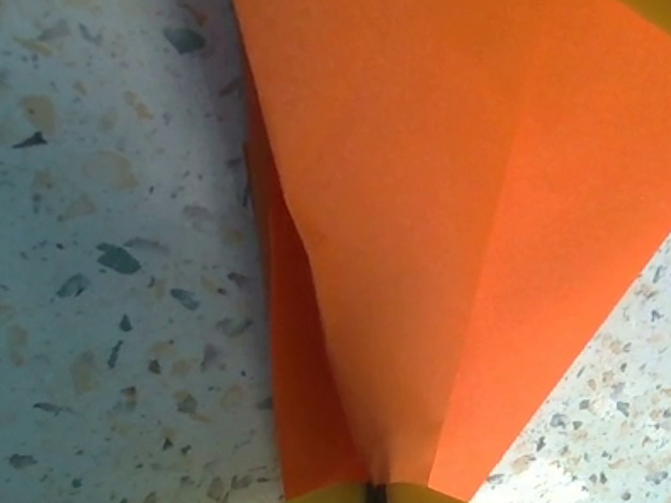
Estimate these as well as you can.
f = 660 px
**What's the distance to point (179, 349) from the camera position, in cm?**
About 8.5cm

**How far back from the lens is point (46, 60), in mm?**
About 72mm

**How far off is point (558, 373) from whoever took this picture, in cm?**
About 11.0cm

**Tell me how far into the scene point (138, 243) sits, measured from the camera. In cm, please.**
About 8.0cm

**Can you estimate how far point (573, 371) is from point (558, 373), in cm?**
About 0.4cm

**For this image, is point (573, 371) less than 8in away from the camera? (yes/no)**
Yes

